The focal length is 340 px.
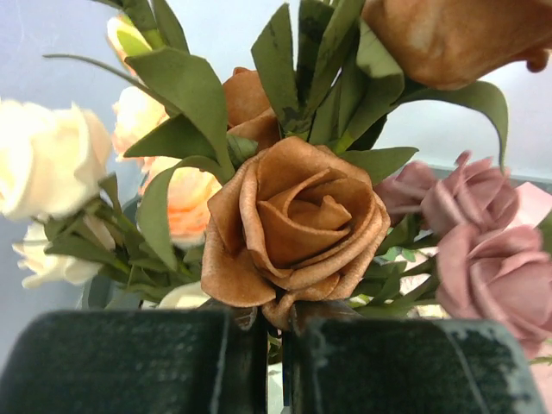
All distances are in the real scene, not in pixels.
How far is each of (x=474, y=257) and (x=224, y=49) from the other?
2.154ft

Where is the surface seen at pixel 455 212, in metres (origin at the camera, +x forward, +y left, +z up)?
(0.149, -0.078, -0.002)

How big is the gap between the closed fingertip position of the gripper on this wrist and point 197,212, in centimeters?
6.4

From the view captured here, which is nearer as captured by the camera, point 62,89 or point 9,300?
point 9,300

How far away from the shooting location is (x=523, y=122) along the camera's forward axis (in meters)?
0.730

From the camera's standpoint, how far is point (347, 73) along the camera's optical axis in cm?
9.3

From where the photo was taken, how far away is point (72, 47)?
48.7 cm

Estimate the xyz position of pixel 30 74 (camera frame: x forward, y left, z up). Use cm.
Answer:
(41.7, 31.3, 16.8)

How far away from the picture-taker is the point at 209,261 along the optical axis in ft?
0.271

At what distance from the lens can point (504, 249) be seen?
131mm

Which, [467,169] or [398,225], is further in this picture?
[398,225]

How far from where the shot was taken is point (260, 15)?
2.009 ft

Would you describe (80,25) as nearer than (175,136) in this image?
No

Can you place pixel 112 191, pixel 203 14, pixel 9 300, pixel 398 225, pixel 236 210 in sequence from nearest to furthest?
pixel 236 210 → pixel 112 191 → pixel 398 225 → pixel 9 300 → pixel 203 14

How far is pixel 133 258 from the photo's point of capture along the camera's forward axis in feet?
0.591

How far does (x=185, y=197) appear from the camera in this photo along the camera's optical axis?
0.615 feet

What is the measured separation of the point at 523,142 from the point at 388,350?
93.2cm

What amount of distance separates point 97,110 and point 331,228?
0.609 metres

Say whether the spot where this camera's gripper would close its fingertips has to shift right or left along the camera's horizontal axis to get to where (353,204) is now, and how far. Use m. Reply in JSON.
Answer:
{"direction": "right", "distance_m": 0.020}

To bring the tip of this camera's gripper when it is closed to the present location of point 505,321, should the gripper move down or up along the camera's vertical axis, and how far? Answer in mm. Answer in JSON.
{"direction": "down", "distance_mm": 22}

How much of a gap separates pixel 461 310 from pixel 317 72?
0.101 meters

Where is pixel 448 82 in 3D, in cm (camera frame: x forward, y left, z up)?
(7.9, -4.0, 3.0)

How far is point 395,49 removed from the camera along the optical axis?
0.263ft

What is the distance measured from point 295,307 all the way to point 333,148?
4.9 centimetres

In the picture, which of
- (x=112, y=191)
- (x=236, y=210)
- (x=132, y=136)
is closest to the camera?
(x=236, y=210)

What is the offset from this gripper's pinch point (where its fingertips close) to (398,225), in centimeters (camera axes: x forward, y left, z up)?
(3.6, -6.6, 0.9)

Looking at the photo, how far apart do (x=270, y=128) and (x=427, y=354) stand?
8.9cm
